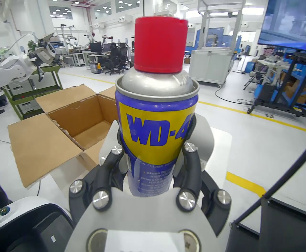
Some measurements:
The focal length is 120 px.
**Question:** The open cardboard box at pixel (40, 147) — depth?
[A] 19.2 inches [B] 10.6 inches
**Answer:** B

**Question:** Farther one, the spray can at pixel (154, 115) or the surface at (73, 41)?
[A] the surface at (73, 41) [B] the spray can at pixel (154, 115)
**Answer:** A

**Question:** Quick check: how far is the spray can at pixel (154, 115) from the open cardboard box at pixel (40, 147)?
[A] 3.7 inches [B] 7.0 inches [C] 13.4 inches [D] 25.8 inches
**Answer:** C

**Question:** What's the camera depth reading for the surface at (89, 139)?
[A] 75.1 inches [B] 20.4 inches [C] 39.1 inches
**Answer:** B

